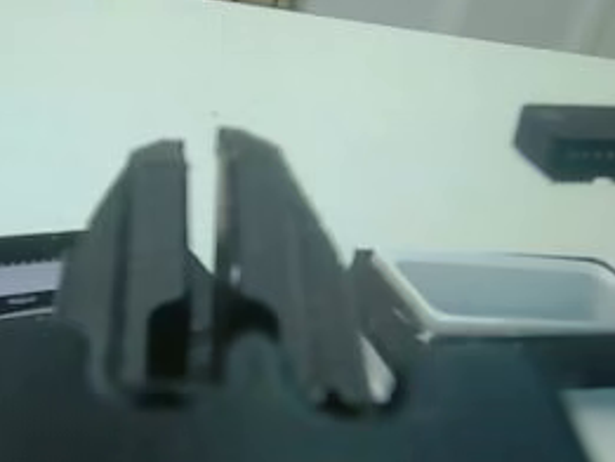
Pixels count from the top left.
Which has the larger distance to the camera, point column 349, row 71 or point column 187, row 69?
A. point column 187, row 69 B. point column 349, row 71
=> B
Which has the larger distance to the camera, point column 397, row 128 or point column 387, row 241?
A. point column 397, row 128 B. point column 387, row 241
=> A
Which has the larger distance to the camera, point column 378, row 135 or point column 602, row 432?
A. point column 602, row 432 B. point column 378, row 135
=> B
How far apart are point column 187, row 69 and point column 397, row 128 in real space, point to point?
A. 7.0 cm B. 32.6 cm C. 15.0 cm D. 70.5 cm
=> C
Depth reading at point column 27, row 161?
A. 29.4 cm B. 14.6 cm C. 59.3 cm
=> A
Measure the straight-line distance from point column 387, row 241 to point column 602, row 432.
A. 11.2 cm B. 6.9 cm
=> A
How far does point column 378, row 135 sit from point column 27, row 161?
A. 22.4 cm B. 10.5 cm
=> A
